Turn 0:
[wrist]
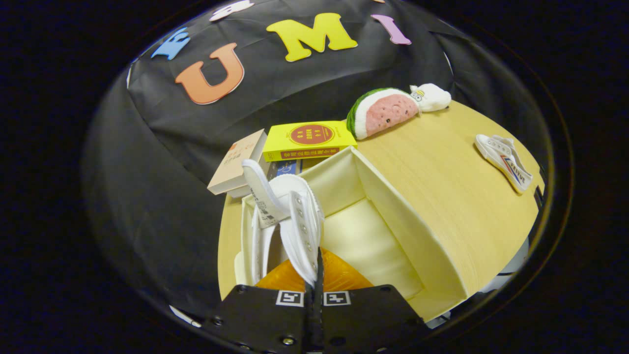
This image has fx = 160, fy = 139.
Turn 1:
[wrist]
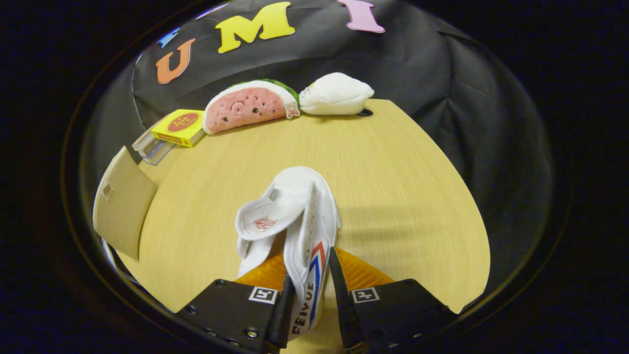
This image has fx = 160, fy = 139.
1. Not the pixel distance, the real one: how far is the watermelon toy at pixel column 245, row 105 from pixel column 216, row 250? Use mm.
381mm
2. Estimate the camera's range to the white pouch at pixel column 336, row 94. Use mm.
320mm
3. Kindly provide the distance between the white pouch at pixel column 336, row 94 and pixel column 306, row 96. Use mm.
87mm
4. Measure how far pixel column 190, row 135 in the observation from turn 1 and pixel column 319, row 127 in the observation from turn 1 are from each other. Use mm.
406mm
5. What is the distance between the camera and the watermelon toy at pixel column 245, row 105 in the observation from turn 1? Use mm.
339mm
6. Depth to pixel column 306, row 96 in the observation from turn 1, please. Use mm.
358mm
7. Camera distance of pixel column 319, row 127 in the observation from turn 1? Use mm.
357mm
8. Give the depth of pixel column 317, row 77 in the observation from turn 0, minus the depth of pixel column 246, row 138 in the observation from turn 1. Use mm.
195mm
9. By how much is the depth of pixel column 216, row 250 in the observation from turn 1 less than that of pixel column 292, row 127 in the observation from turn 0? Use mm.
341mm
